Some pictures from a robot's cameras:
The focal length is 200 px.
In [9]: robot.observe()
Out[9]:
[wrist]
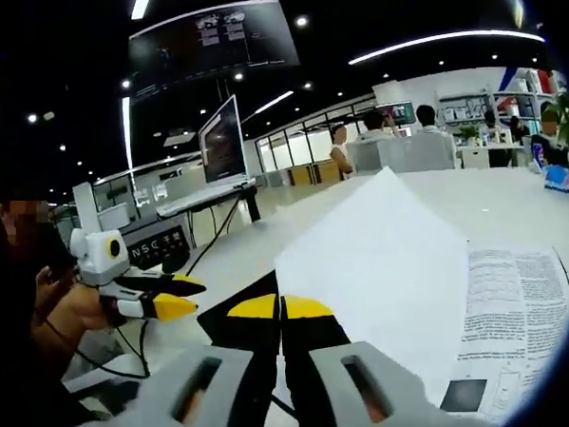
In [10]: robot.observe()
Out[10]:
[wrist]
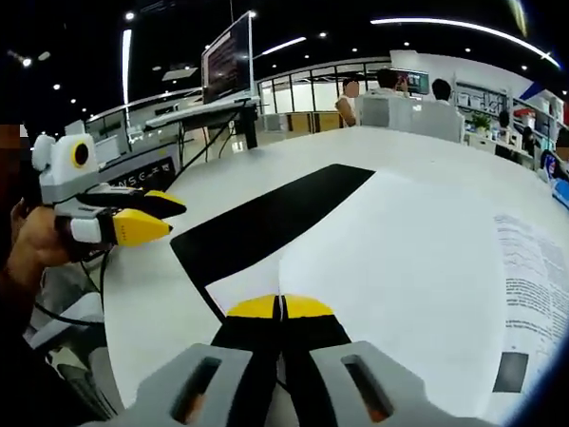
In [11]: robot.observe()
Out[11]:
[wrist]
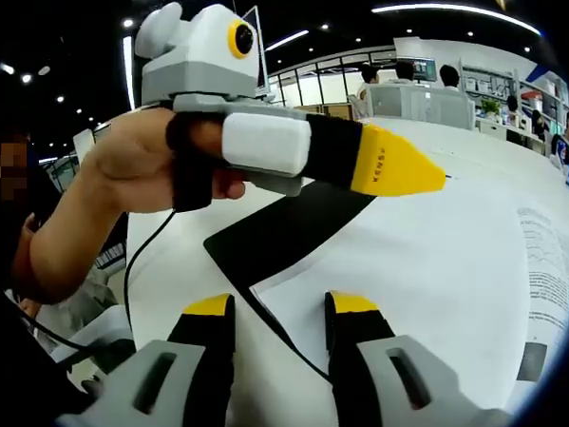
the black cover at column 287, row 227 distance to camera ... 0.206 metres
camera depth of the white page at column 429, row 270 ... 0.115 metres
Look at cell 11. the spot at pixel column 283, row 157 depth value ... 0.072 metres
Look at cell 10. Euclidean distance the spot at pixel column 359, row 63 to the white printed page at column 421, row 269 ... 6.056 metres
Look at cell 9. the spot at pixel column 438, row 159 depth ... 0.898 metres
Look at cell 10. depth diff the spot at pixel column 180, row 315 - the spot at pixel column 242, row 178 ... -0.247 metres
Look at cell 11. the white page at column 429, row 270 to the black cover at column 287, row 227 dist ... 0.142 metres
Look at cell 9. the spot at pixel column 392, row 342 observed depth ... 0.125 metres
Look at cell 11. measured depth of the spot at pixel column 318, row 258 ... 0.157 metres
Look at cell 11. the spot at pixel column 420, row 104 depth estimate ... 0.805 metres
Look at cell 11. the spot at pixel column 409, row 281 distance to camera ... 0.114 metres
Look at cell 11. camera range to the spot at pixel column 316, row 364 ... 0.083 metres
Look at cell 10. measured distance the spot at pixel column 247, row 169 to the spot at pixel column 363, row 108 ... 1.544 metres
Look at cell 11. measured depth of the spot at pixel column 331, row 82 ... 4.885 metres
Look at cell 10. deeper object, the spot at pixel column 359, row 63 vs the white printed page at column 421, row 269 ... the spot at pixel column 359, row 63
